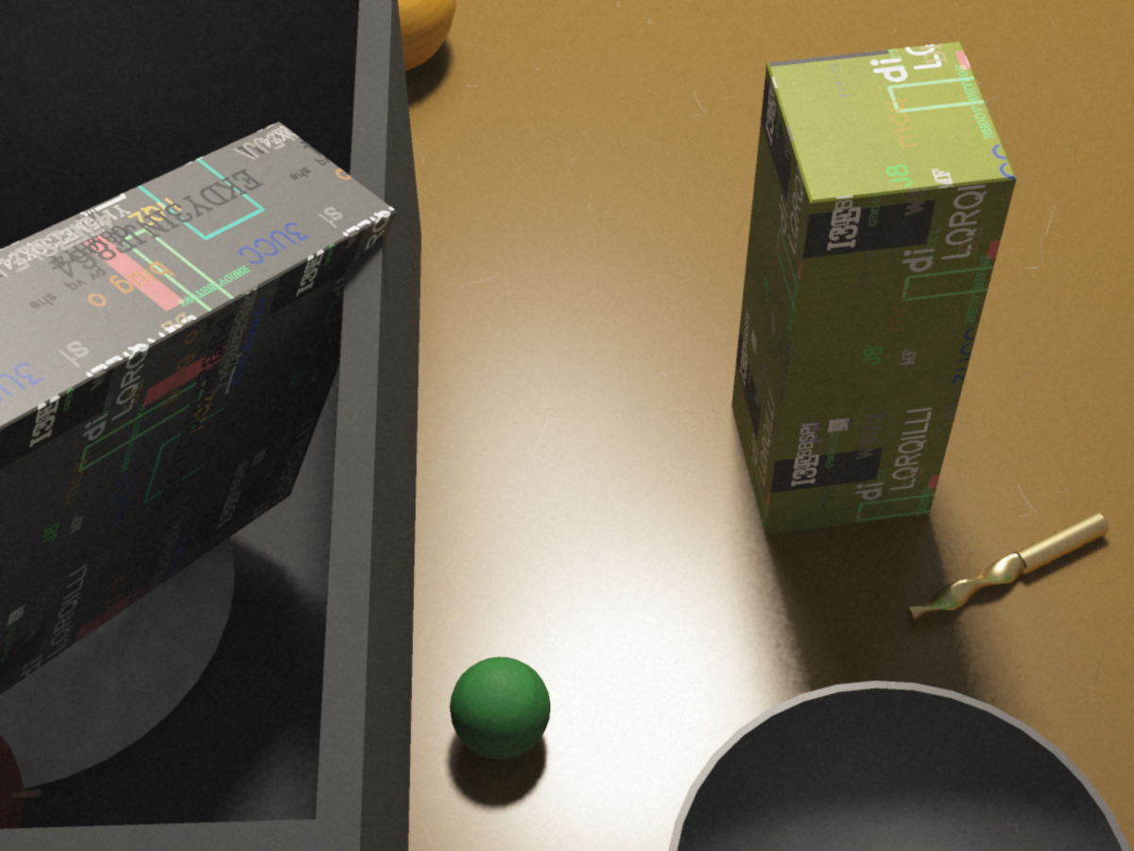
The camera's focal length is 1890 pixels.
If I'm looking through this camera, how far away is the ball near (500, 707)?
72.2 cm
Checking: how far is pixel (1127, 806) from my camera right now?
73.7 cm
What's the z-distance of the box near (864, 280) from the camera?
68.6 cm
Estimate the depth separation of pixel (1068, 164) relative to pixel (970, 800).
23.0 cm
